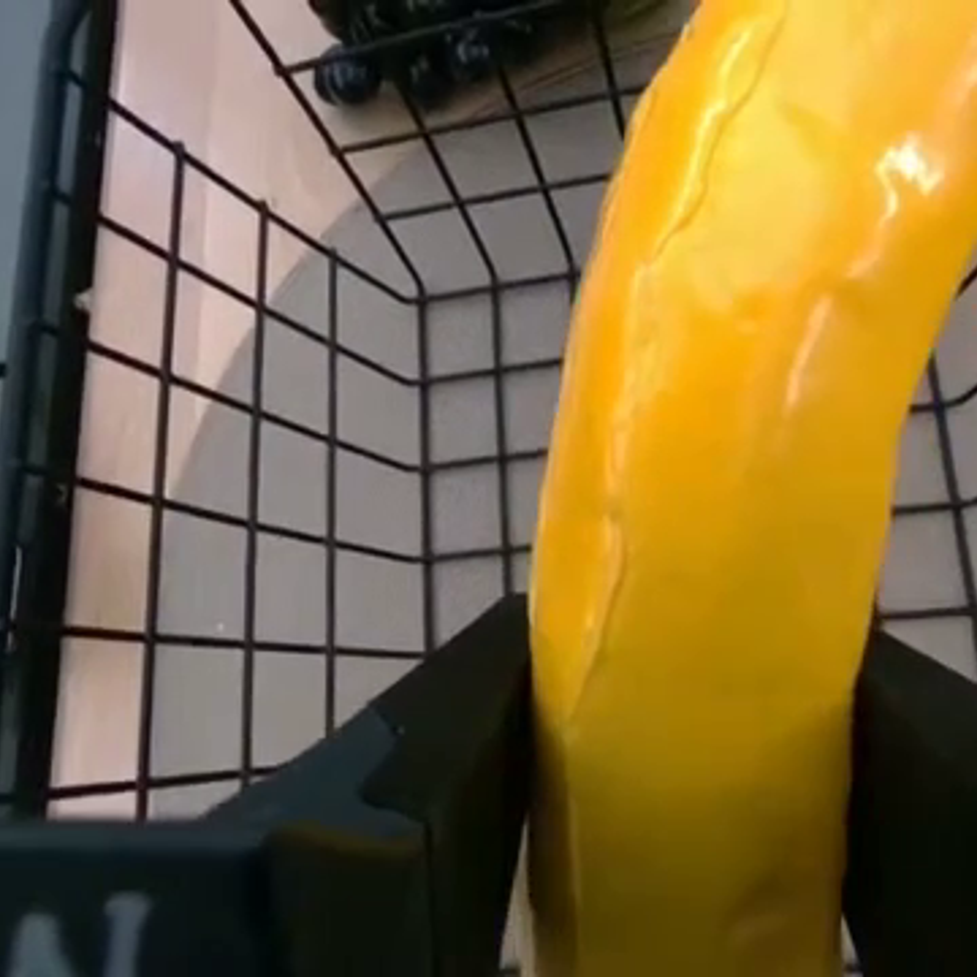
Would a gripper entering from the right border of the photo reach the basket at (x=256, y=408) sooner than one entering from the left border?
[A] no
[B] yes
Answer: A
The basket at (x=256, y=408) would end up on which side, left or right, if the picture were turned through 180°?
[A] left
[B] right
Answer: B
